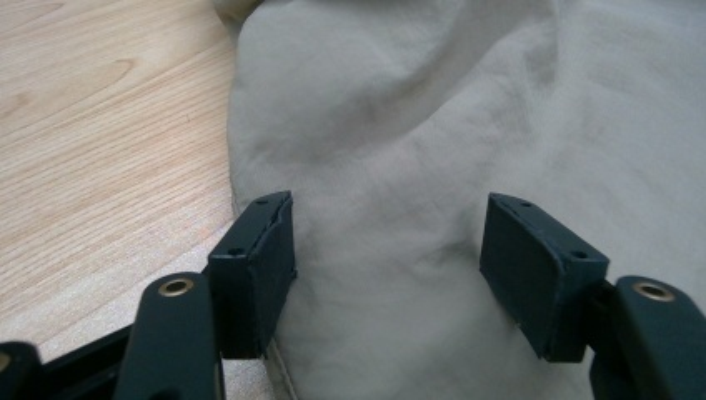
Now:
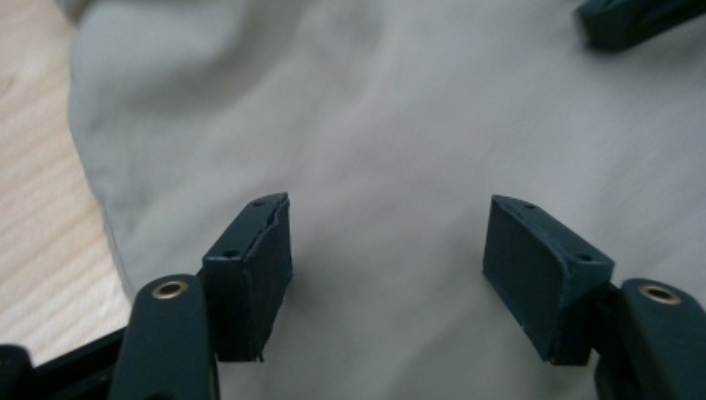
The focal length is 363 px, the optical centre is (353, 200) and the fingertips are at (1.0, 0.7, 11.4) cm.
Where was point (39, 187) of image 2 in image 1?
[154, 190]
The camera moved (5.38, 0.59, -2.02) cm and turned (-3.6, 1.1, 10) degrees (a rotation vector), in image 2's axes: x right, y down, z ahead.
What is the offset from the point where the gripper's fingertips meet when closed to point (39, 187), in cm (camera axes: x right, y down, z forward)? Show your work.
Same point in image 1: (154, 190)
Lens distortion: small
Without the rotation = (154, 190) rotated by (3.6, -1.1, -10) degrees = (144, 203)
Shift in x = 144 − 39 = 105 px
Pixels from centre = 144 − 353 = -209 px
Depth = (focal length × move right − pixels from centre × move ahead) / shift = (363 × 5.38 − (-209) × (-2.02)) / 105 = (1952.94 − 422.18) / 105 = 1530.76 / 105 = 14.6 cm
Right of the camera ≈ -12.8 cm
Down from the camera ≈ -0.5 cm
Offset = (right, down, depth) − fingertips = (-12.8, -0.5, 14.6) − (1.0, 0.7, 11.4) = (-13.8, -1.2, 3.2) cm
If I closed now, would that point be between the fingertips? no
